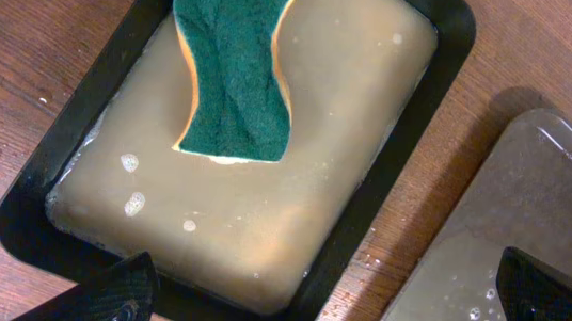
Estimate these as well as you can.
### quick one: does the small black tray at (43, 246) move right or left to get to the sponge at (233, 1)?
right

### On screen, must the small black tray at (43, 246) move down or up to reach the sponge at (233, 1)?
up

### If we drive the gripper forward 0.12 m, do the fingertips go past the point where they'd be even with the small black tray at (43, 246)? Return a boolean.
true

